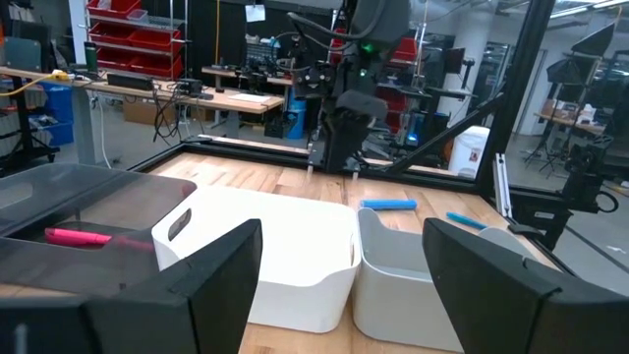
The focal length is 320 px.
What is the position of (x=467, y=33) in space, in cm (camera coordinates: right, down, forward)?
(181.4, -176.5, 381.3)

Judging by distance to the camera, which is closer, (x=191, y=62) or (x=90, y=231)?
(x=90, y=231)

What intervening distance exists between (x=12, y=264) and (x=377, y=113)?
40.8 cm

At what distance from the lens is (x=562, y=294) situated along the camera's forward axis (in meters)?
0.058

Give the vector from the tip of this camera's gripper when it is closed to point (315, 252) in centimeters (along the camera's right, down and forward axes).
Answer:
(-1.2, 7.1, 28.7)

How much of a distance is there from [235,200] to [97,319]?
0.356 m

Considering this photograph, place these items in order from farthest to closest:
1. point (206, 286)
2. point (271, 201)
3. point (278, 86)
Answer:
point (278, 86) > point (271, 201) > point (206, 286)

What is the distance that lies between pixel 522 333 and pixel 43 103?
3477 millimetres

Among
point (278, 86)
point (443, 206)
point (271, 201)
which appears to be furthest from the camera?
point (278, 86)

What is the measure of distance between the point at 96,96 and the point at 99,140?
0.345 meters

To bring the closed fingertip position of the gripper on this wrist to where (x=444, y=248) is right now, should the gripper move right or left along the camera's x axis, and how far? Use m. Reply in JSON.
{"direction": "right", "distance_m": 0.027}

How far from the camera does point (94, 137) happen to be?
2524 millimetres

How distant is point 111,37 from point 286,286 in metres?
4.030

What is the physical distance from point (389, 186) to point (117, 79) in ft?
6.533

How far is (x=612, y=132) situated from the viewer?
714 millimetres

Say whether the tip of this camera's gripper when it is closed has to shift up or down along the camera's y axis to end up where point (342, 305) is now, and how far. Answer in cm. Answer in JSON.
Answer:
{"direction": "down", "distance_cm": 10.0}

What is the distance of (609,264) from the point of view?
7.043 feet

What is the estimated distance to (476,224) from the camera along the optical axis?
60.5cm

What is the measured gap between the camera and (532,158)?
342.1 cm

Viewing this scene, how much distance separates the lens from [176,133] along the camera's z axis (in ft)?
8.394

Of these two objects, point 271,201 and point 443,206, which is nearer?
point 271,201

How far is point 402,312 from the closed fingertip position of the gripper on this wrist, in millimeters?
221

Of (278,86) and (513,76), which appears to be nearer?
(513,76)

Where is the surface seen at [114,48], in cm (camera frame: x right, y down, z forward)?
(-216.2, -140.0, 335.7)

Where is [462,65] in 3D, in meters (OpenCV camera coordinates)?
(1.687, -1.332, 3.674)

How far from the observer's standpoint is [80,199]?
0.429 m

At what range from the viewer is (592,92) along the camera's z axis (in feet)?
10.677
